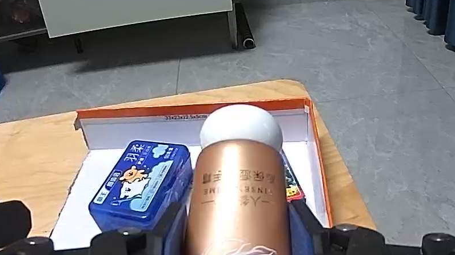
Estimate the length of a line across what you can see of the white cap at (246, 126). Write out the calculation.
Real span ≈ 2.8 cm
Endpoints: (202, 125), (280, 128)
Apparent span = √((280 − 202)² + (128 − 125)²) = 78 px
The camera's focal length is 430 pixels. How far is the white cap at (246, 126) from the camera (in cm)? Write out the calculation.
Depth = focal length × real span ÷ apparent span = 430 × 2.8 ÷ 78 = 15.4 cm
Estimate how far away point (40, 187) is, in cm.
38.2
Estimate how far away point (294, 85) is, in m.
0.499
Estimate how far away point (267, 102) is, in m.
0.387
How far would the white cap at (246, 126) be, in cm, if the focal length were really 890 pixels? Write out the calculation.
Depth = focal length × real span ÷ apparent span = 890 × 2.8 ÷ 78 = 31.9 cm
